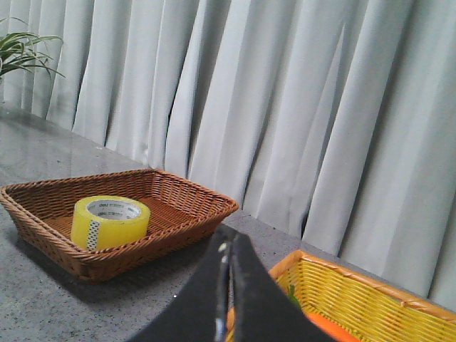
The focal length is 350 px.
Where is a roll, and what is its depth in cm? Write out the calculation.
Location: (107, 221)
Edge pixels: (73, 223), (147, 223)
Span in the image = 147 - 73 = 74 px
True span ≈ 10.1 cm
Depth = focal length * true span / span in the image = 350 * 10.1 / 74 = 47.8 cm
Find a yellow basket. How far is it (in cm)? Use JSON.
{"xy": [375, 311], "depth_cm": 45.6}
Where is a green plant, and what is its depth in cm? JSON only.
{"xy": [19, 53], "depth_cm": 115.4}
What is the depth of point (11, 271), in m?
0.44
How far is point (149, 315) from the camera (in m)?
0.41
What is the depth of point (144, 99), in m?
0.96
